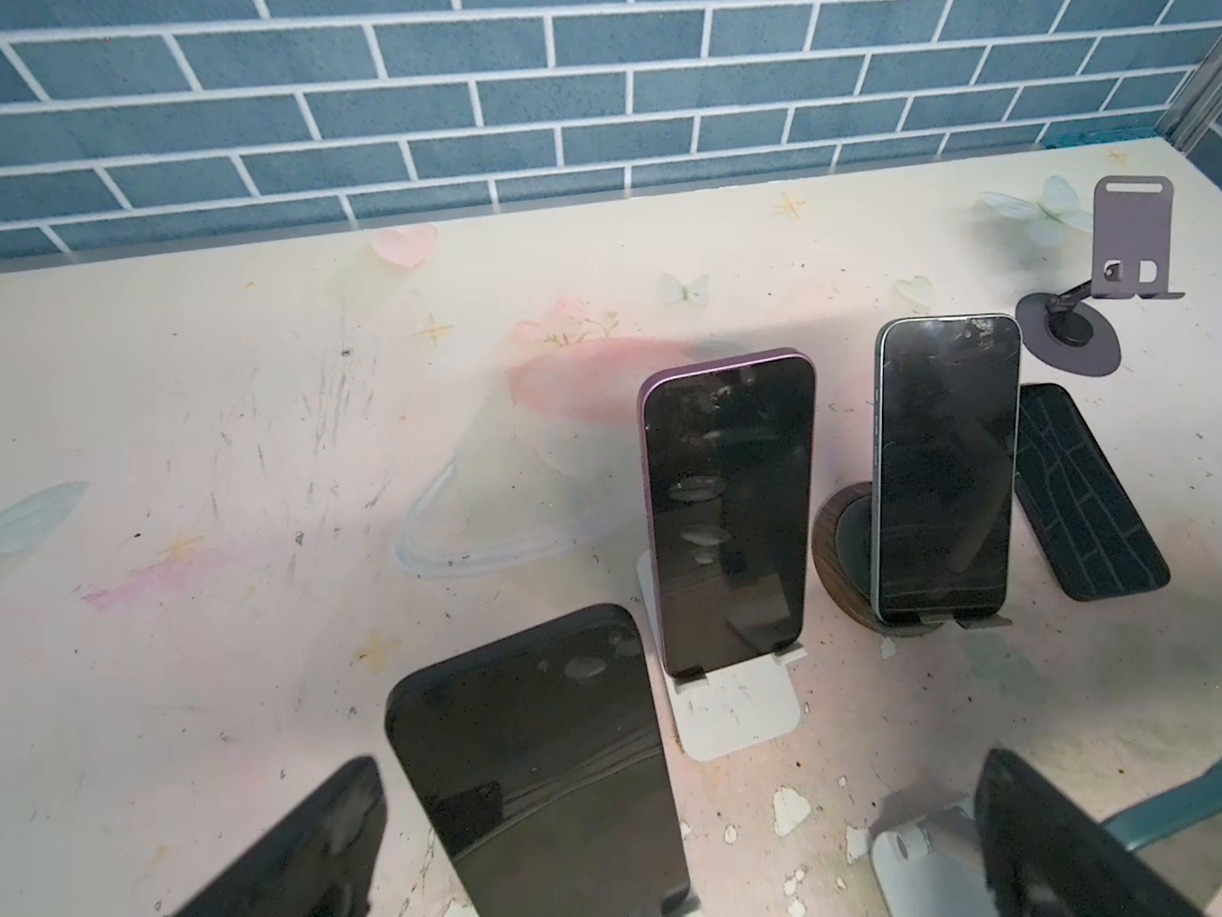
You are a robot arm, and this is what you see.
Would a gripper entering from the right border of the photo reach the dark round stand seen at 843,518 sooner than one entering from the left border? -> yes
In image pixels, stepping by dx = x of the pale-edged phone seen at 943,358 minus x of the purple phone seen at 724,414 moves you which way, left or right? -> right
To check whether a tray fits between them, you run a ruler from the purple phone seen at 724,414 toward the pale-edged phone seen at 943,358. Which way in the picture does it point, right or left? -> right
